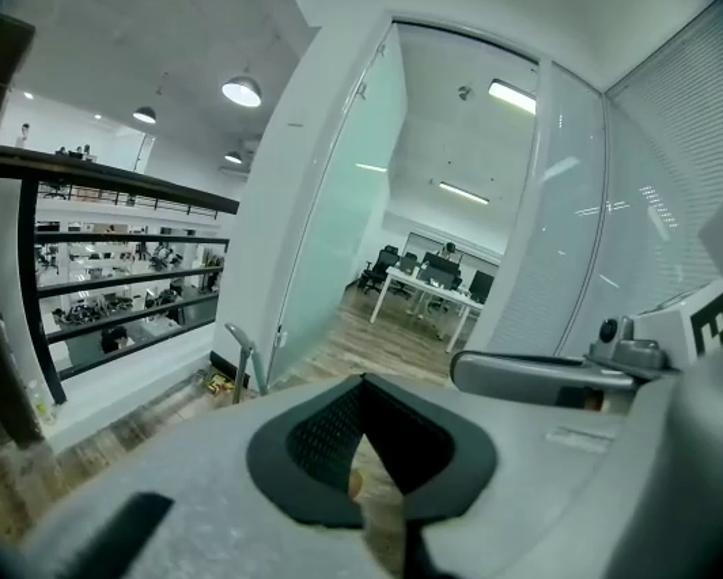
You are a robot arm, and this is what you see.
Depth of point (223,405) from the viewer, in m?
0.879
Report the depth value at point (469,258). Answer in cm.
490.6
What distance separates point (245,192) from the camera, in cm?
86.4
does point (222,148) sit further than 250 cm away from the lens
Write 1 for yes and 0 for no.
1
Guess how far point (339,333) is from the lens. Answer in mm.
2201
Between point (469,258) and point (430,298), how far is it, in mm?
1840
